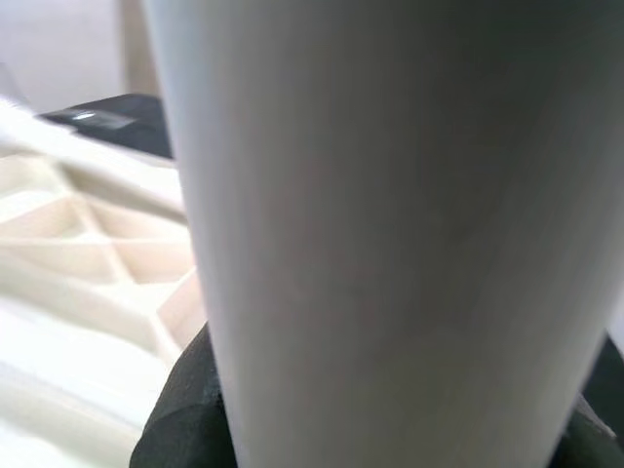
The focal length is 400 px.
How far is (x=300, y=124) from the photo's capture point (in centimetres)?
4.2

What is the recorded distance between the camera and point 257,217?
0.049 m

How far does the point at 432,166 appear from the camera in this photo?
41mm

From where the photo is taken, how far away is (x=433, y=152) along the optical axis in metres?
0.041

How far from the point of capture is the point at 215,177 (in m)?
0.051

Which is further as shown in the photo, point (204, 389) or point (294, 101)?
point (204, 389)

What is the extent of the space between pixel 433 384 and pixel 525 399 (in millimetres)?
15

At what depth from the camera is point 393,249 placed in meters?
0.045

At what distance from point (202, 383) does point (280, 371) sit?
1.8 cm

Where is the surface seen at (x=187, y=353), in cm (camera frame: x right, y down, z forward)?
(-2.3, 2.3, 7.3)

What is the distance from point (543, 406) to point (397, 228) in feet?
0.128

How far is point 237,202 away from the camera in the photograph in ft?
0.165

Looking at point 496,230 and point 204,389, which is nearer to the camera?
point 496,230

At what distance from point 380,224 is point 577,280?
26 mm

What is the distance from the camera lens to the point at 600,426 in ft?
0.210

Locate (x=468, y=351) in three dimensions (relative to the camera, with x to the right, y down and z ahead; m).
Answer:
(0.020, 0.015, 0.050)

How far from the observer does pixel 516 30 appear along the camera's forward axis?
3.5cm

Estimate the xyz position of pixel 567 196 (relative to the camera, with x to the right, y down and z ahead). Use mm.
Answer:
(28, -4, 43)

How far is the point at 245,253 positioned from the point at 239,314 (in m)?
0.010
